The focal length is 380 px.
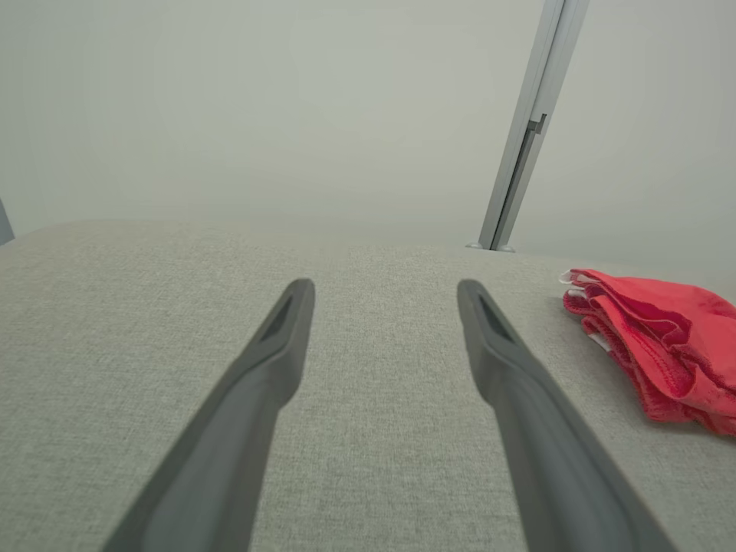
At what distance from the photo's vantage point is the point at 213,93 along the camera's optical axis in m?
0.652

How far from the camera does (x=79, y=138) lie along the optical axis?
70.7cm

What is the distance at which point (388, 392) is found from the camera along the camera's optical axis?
0.242 metres

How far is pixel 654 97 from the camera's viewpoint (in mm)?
606

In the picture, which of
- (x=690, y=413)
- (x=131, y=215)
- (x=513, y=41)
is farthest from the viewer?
(x=131, y=215)

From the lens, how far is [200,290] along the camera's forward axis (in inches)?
12.75

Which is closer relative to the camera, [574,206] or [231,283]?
[231,283]

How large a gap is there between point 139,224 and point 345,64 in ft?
1.327

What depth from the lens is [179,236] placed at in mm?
418

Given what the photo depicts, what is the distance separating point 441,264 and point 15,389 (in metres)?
0.345

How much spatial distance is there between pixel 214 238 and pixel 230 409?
0.386m

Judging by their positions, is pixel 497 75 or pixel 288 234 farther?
pixel 497 75

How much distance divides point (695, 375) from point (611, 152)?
1.950 ft

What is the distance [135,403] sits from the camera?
225 mm

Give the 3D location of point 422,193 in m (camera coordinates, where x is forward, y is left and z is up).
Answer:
(0.719, -0.105, 0.161)

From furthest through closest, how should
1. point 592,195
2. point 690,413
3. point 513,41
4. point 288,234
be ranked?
point 592,195, point 513,41, point 288,234, point 690,413

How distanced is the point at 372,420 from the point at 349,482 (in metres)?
0.038

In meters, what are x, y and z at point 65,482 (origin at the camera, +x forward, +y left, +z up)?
(0.186, 0.144, -0.098)

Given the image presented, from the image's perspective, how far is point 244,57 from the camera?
0.620 m

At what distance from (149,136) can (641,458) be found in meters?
0.825

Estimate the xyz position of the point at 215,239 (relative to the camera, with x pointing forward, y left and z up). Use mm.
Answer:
(416, 163, 40)

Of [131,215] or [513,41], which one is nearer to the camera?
[513,41]

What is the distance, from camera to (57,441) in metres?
0.202
